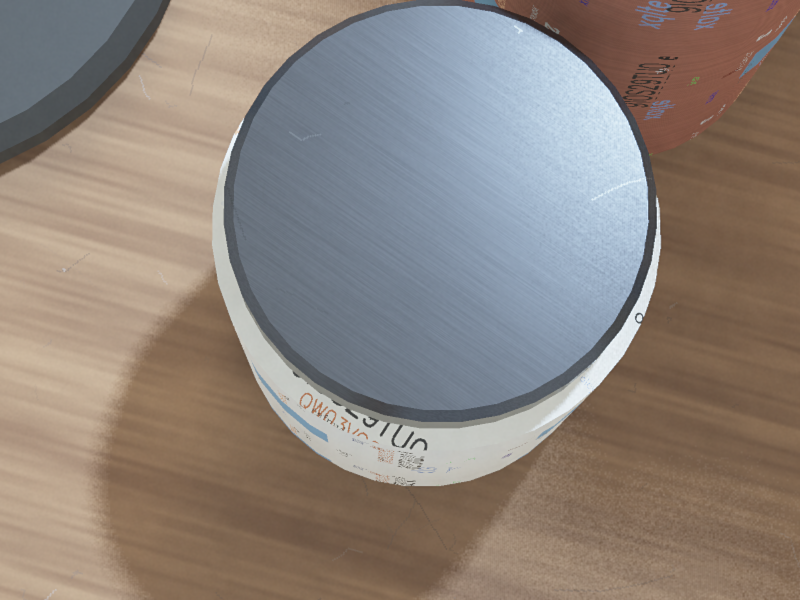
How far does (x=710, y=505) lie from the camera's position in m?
0.45

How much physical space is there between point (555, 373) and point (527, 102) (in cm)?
5.2

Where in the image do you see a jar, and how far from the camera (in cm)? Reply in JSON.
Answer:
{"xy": [434, 238], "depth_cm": 34.0}

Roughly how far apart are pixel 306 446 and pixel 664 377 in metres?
0.09

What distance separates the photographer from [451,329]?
0.34 m

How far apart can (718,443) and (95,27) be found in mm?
185

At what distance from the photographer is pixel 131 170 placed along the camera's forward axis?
1.509ft

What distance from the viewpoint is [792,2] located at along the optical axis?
0.36 metres

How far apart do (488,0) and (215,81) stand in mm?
92

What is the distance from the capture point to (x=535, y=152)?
344 mm

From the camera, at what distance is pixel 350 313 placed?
33.7 centimetres

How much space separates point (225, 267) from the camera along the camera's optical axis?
0.36 meters

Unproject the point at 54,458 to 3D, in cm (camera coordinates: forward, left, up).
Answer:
(44.7, 8.5, -3.9)

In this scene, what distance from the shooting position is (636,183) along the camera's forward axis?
34.3cm

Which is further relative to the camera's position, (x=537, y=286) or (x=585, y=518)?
(x=585, y=518)

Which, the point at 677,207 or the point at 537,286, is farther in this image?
the point at 677,207

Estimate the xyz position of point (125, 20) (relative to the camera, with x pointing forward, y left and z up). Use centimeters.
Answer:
(44.9, 6.8, 6.9)

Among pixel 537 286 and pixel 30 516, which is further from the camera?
pixel 30 516
